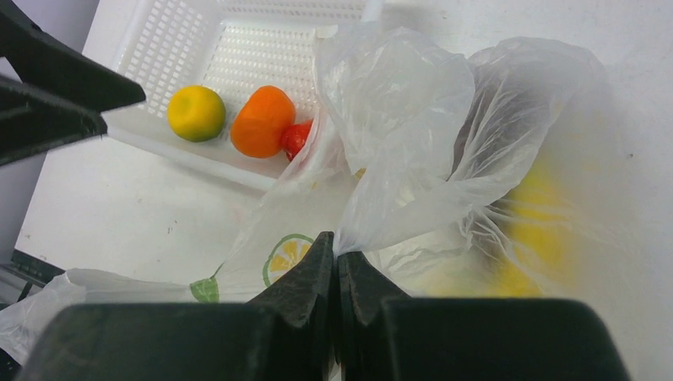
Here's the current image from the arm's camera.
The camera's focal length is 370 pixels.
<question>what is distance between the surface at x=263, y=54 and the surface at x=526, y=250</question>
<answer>412 mm</answer>
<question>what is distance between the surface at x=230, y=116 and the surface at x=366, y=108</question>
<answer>353 mm</answer>
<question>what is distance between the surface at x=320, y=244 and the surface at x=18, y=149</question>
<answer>197 mm</answer>
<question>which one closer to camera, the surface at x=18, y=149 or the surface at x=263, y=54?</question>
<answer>the surface at x=18, y=149</answer>
